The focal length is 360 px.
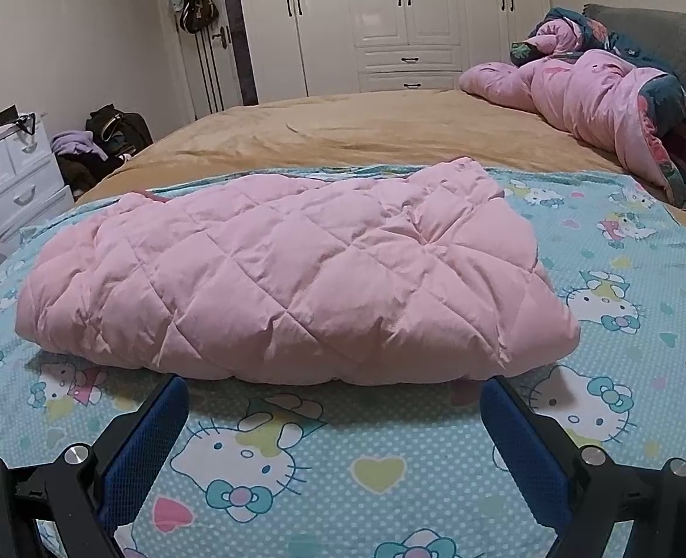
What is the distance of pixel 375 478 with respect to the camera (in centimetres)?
22.0

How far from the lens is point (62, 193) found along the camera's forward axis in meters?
1.366

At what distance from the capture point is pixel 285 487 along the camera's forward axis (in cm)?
22.0

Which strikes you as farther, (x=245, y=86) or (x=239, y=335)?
(x=245, y=86)

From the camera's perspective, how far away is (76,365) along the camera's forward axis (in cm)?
32.2

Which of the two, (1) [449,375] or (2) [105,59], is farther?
(2) [105,59]

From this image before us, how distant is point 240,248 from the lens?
0.999 ft

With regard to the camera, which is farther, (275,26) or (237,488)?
(275,26)

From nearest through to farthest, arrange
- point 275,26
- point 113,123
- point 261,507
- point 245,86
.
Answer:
1. point 261,507
2. point 113,123
3. point 275,26
4. point 245,86

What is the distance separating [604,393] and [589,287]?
157mm

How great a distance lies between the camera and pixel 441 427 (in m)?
0.245

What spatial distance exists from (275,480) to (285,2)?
2.888 meters

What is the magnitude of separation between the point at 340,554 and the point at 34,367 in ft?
1.345

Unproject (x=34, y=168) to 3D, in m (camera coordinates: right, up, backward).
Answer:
(-1.463, 0.527, -1.186)

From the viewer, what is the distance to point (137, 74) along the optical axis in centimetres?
236.1

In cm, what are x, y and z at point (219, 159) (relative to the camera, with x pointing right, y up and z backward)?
(-33.5, 32.5, -90.3)

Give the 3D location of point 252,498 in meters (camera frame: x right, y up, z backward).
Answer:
(-0.062, -0.153, -0.214)

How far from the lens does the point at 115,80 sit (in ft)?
6.823

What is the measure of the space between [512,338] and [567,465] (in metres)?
0.181

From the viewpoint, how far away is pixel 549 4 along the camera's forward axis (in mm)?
1860

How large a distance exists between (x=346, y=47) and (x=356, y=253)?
8.638ft

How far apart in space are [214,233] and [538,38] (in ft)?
5.168

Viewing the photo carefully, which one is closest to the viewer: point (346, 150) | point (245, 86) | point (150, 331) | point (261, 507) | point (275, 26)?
point (261, 507)
